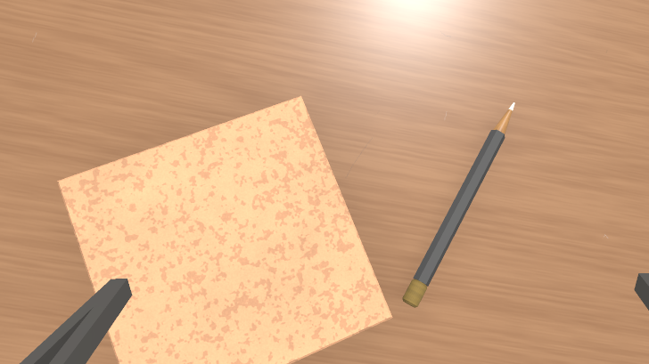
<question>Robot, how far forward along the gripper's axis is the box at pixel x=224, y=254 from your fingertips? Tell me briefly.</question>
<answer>3.6 inches or so.</answer>
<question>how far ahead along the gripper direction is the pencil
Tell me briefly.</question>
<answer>Approximately 5.1 inches.</answer>
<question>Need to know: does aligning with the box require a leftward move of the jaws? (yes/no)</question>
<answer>Yes</answer>
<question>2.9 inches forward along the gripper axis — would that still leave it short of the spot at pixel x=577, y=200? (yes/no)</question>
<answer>Yes</answer>
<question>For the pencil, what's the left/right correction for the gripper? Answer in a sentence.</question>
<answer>It's 1.5 inches right.</answer>
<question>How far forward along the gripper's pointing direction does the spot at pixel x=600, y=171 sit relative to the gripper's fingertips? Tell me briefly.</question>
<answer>6.3 inches or so.</answer>
